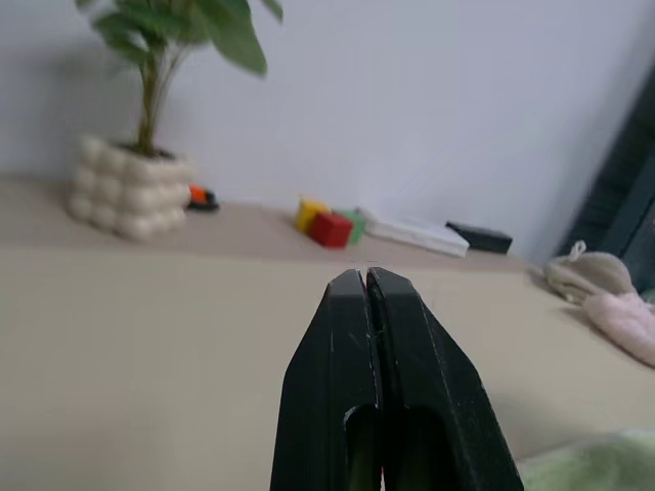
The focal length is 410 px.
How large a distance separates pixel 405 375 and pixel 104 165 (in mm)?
401

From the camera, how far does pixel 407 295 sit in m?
0.08

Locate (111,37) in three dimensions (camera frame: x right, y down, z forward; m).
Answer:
(-0.181, -0.175, 0.333)

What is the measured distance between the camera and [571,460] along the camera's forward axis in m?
0.26

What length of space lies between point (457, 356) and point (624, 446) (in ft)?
1.09

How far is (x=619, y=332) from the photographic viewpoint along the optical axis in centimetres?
53.5

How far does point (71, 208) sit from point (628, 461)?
0.52 meters

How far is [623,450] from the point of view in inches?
11.39

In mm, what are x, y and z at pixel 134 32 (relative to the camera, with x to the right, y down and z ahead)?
(-165, -184, 341)

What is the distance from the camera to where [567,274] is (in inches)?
27.20

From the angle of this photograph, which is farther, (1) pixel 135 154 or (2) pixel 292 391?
(1) pixel 135 154

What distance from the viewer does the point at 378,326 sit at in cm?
7.2

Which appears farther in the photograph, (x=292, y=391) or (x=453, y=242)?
(x=453, y=242)

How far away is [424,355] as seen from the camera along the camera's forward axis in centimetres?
6.4

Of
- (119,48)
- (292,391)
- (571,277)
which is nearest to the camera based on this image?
(292,391)

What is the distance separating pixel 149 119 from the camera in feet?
1.31

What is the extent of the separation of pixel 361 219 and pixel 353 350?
1.781 ft

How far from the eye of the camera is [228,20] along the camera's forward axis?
0.35 meters

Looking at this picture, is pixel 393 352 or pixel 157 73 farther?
pixel 157 73

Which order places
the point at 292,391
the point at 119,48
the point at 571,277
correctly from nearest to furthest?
1. the point at 292,391
2. the point at 119,48
3. the point at 571,277

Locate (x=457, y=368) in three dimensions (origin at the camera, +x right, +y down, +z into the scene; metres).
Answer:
(0.021, 0.019, 0.064)
